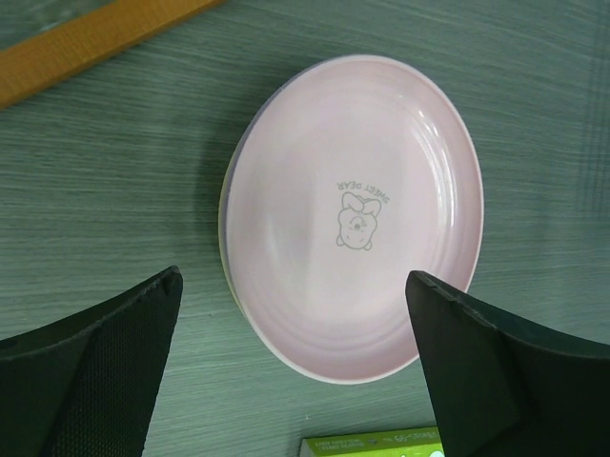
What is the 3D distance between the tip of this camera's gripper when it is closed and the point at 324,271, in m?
0.095

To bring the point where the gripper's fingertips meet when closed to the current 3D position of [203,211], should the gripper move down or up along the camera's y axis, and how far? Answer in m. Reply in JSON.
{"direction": "up", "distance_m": 0.030}

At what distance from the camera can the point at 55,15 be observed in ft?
0.651

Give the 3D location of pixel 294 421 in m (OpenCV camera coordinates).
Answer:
(-0.009, 0.142, 0.277)

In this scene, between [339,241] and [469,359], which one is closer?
[469,359]

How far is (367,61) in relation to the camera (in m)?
0.215

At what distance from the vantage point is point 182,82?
227 mm

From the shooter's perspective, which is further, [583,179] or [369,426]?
[583,179]

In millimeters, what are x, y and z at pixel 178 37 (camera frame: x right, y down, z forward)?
(-77, -117, 224)

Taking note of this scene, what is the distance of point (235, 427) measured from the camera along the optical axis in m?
0.259

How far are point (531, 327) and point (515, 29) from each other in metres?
0.342

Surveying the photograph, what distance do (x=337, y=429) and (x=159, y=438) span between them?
13.3 cm

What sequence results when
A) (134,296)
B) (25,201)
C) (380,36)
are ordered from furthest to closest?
(380,36) > (25,201) > (134,296)

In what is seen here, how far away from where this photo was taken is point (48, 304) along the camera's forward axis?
20.9 cm

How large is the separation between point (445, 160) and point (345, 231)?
95 mm

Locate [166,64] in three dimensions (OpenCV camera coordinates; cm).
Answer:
(-8.4, -10.0, 22.3)

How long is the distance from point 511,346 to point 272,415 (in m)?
0.230

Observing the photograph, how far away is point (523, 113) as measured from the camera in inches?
13.54

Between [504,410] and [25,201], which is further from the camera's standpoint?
[25,201]

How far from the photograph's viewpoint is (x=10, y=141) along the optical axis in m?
0.196

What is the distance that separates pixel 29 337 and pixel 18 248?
15.5cm

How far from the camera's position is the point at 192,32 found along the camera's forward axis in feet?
0.744

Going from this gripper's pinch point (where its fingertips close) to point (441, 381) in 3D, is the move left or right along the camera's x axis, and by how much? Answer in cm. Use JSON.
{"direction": "right", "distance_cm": 4.6}

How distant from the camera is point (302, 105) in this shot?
21.5cm

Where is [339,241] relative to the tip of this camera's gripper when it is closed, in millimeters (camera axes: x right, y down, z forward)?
(26, -11, 96)

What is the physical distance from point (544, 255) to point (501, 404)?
350 mm

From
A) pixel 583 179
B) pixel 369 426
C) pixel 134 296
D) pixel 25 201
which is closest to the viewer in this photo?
pixel 134 296
